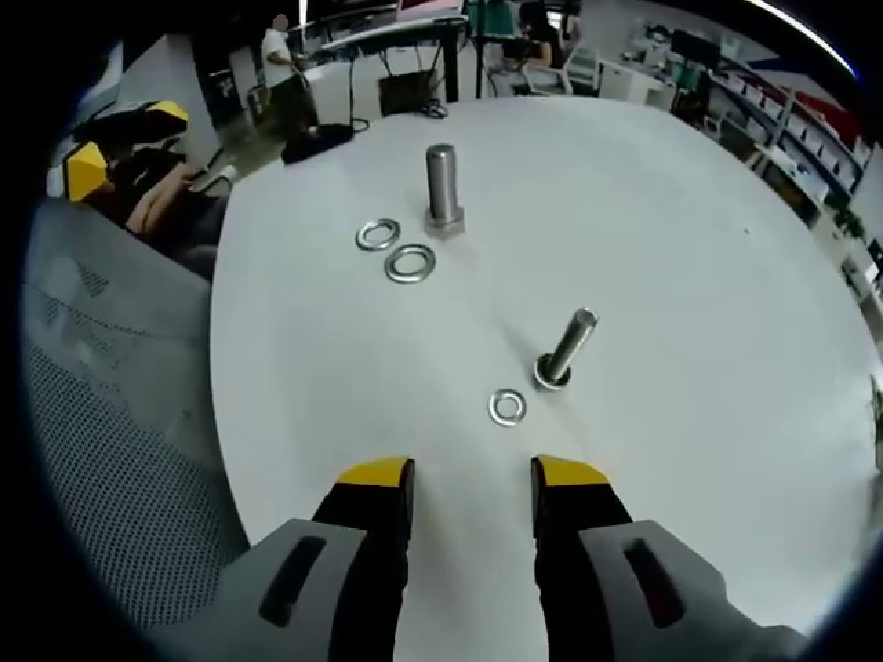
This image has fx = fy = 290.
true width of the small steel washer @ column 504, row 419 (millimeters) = 19
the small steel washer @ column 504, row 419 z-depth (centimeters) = 14.2
